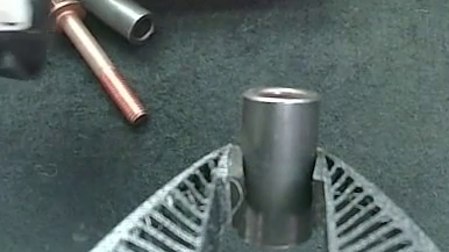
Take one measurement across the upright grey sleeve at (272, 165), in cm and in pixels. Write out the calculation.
True size ≈ 1.7 cm
Edge pixels: (242, 164), (312, 168)
Size in the image = √((312 - 242)² + (168 - 164)²) = 70 px
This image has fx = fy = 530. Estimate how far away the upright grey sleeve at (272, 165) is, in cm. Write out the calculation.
Distance from the camera = focal length × true size / size in the image = 530 × 1.7 / 70 = 12.9 cm
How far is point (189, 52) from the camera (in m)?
0.262
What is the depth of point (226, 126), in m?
0.244
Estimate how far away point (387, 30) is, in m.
0.249
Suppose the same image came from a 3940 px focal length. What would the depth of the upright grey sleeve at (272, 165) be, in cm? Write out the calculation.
Distance from the camera = focal length × true size / size in the image = 3940 × 1.7 / 70 = 95.7 cm
